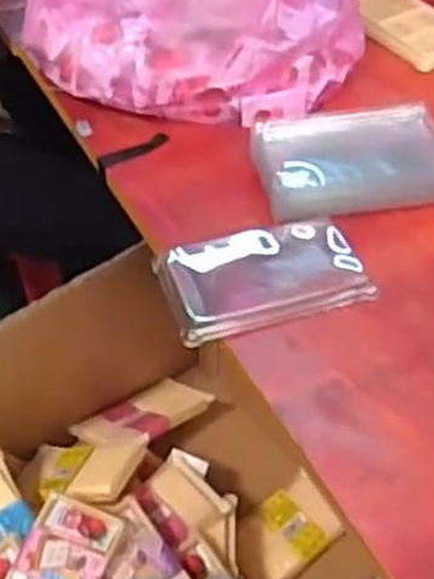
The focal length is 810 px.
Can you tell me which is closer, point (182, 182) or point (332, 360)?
point (332, 360)

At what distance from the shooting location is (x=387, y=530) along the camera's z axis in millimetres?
449

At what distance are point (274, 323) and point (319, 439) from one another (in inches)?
3.46

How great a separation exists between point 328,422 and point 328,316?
3.41 inches

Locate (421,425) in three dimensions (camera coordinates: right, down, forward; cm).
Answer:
(12.0, 8.0, 49.5)

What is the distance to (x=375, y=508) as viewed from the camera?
45.8cm

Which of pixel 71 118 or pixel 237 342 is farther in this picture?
pixel 71 118

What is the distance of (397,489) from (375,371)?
82 millimetres

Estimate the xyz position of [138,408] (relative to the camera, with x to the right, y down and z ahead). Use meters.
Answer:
(-0.085, 0.128, 0.872)

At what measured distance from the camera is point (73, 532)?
2.198 ft

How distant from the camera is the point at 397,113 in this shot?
644 mm

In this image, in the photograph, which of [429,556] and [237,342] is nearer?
[429,556]

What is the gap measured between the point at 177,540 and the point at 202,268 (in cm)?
27.4

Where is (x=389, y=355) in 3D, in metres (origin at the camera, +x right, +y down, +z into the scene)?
(0.110, 0.042, 0.531)

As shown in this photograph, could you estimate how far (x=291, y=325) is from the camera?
54.2 cm

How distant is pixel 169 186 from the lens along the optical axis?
25.07 inches

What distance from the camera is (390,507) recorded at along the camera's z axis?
459 mm

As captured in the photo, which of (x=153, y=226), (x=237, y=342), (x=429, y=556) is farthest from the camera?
(x=153, y=226)

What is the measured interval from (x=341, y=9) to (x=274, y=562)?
0.51 metres

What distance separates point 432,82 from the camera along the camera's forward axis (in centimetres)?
73.9

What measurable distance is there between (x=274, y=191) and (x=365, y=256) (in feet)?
0.26

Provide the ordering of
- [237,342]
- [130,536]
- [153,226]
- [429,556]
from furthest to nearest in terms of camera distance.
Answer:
[130,536] > [153,226] > [237,342] > [429,556]

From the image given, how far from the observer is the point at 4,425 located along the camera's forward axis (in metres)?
0.76
